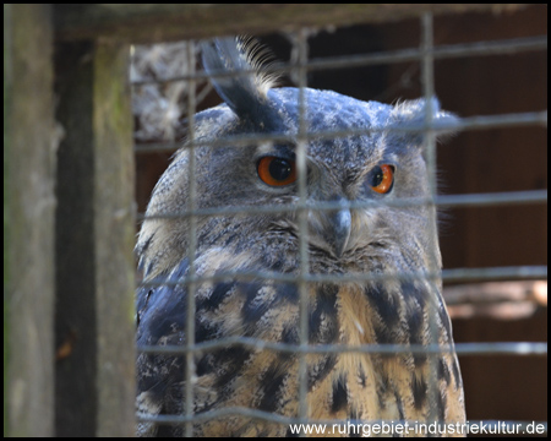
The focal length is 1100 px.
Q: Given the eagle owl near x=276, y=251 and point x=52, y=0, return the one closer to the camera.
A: Point x=52, y=0 is nearer.
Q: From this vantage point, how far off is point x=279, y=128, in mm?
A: 784 millimetres or so.
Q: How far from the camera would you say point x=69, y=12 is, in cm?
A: Its depth is about 49.1 centimetres.
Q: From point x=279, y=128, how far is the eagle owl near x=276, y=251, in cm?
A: About 9.0 centimetres, straight-line.
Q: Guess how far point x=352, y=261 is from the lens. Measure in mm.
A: Around 802 millimetres.
